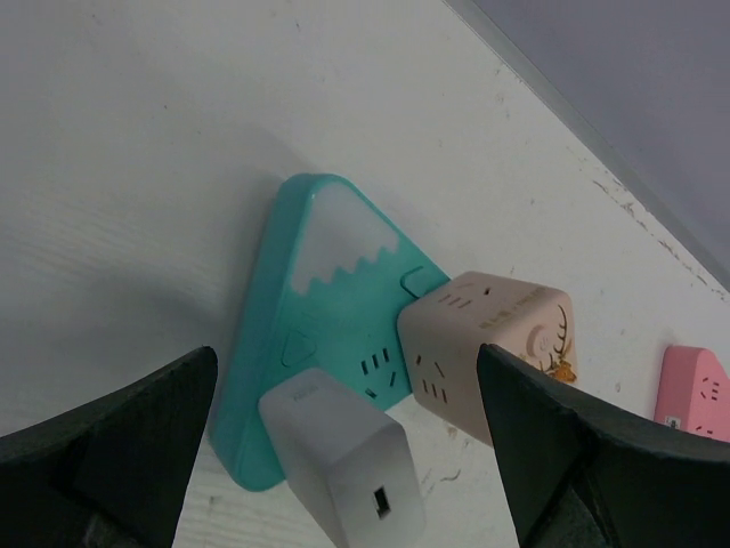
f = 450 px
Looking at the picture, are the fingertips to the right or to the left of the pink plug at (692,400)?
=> left
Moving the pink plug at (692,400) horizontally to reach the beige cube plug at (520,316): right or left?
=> left
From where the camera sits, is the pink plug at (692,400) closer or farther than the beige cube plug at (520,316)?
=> farther
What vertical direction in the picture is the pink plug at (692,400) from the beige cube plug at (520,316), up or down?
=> down
